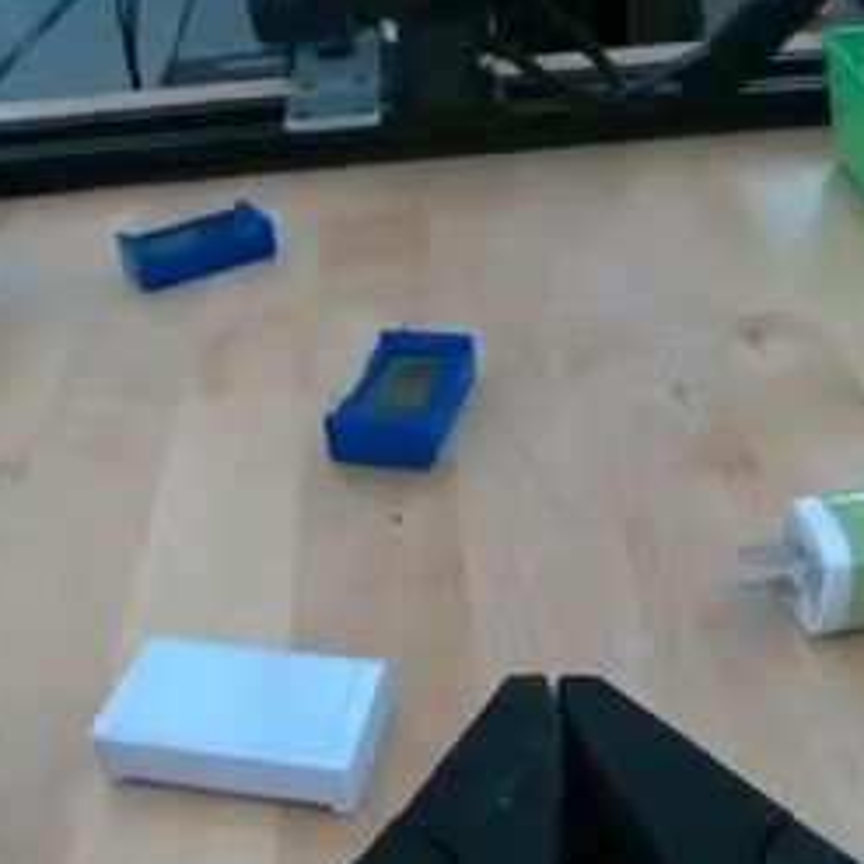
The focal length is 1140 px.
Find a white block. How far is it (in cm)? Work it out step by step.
Pixel: (232, 718)
Opposite edges: (107, 699), (381, 738)
Span in pixels = √((381 - 107)² + (738 - 699)²) = 277 px
Physical span ≈ 6.4 cm
Distance = focal length × physical span / span in pixels = 1140 × 6.4 / 277 = 26.3 cm
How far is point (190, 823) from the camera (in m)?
0.251
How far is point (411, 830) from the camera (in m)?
0.073
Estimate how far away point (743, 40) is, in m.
0.574
